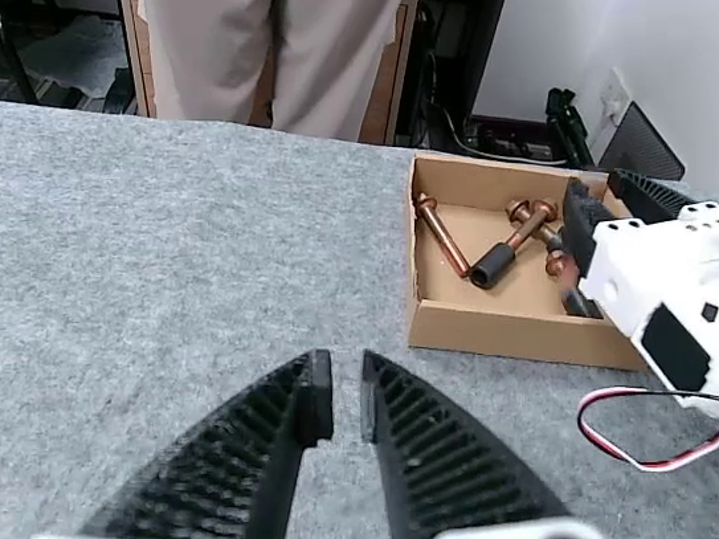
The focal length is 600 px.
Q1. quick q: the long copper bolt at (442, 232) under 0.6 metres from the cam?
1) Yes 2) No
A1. 1

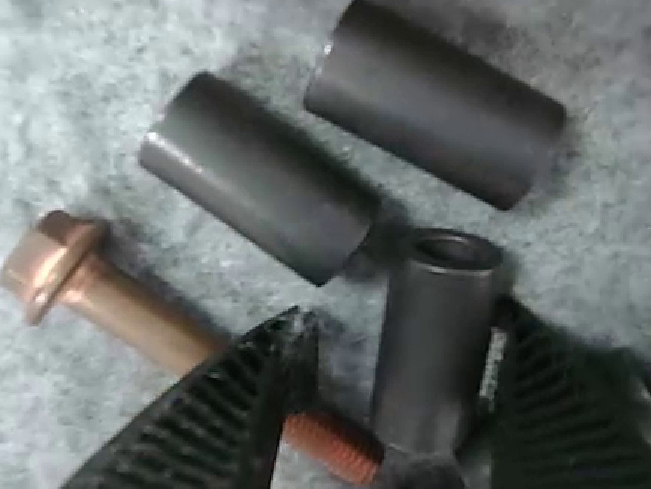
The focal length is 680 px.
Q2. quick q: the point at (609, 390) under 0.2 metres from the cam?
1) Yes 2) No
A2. 1

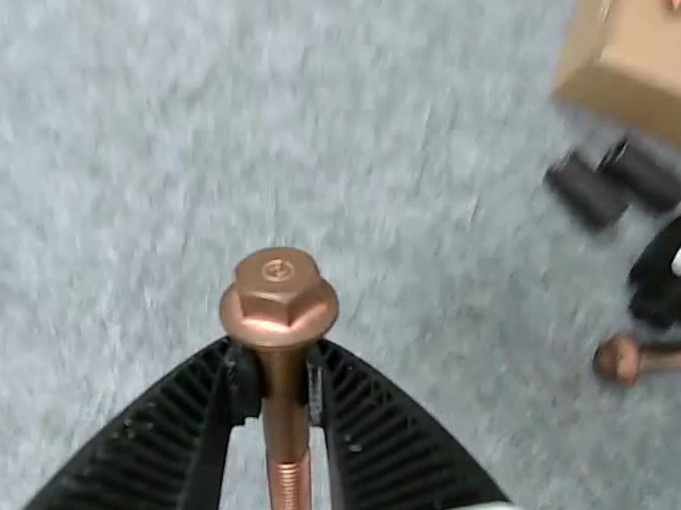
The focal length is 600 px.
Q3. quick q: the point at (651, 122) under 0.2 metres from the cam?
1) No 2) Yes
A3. 1

